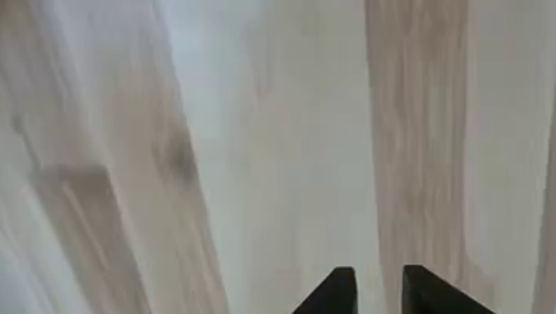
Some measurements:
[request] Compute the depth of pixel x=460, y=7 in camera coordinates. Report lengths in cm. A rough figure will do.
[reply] 23
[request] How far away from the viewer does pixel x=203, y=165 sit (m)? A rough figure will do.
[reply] 0.26
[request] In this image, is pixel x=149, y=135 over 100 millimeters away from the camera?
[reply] yes
